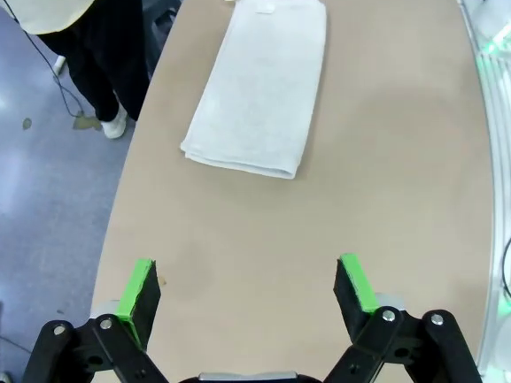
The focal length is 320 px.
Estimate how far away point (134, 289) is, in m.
0.11
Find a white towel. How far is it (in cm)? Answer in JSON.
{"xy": [251, 122], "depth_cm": 47.9}
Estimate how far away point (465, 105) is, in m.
0.46
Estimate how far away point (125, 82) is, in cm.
105.2
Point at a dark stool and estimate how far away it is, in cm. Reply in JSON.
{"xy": [160, 0], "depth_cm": 122.2}
